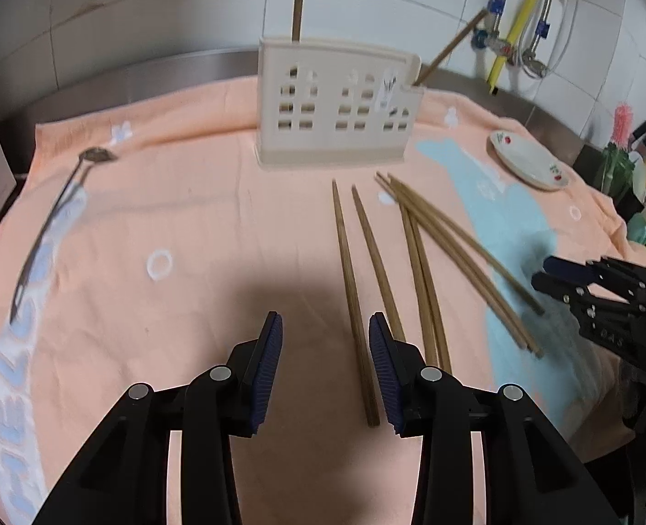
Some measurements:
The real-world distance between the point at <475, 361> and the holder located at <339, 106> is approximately 26.8 cm.
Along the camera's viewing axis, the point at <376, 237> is 25.3 cm out.
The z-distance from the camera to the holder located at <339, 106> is 25.7 cm.
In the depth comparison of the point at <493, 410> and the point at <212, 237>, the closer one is the point at <493, 410>.
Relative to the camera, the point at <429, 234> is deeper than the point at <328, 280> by 4.8 cm.
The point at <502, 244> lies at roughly 27.5 cm from the camera.
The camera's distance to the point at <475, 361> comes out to 18.6 cm.
